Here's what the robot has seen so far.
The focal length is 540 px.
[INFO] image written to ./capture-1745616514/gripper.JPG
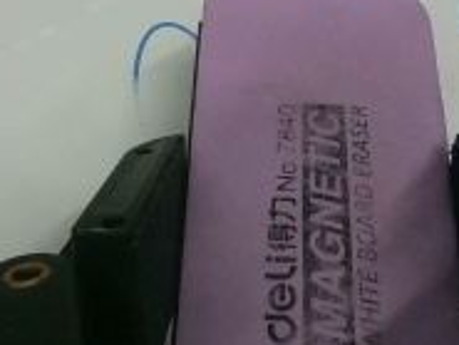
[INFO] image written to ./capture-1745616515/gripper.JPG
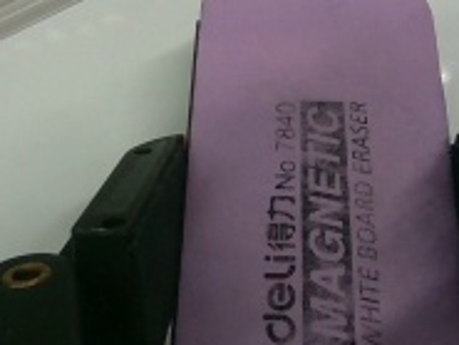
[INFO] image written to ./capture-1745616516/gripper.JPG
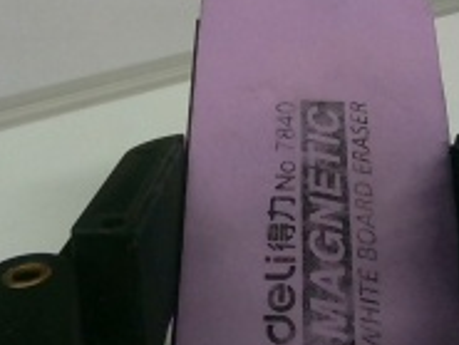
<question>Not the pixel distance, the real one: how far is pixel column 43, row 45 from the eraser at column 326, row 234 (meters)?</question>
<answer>0.234</answer>
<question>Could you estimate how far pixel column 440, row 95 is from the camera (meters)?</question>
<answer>0.095</answer>
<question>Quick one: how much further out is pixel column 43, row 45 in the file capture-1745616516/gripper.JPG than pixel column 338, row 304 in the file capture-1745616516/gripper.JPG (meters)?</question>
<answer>0.197</answer>
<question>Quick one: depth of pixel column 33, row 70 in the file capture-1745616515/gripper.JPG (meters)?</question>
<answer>0.153</answer>
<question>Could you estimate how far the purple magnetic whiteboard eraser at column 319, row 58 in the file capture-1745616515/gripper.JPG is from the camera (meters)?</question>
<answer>0.099</answer>
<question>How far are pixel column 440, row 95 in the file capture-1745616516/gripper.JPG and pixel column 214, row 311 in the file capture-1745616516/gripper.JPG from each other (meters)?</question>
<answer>0.055</answer>
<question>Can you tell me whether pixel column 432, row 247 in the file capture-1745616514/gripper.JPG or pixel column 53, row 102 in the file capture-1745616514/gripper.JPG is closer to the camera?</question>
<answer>pixel column 432, row 247 in the file capture-1745616514/gripper.JPG</answer>
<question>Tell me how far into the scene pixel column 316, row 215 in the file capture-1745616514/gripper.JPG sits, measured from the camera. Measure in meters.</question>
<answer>0.087</answer>
